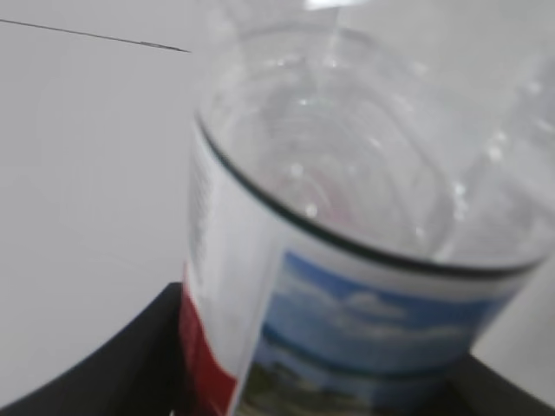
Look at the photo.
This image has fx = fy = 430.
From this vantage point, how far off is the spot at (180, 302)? 0.102 m
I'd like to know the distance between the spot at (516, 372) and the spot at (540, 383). 0.017 m
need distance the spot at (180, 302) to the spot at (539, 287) 0.206 m
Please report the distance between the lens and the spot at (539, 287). 0.228 m
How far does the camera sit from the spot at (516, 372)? 0.236 m
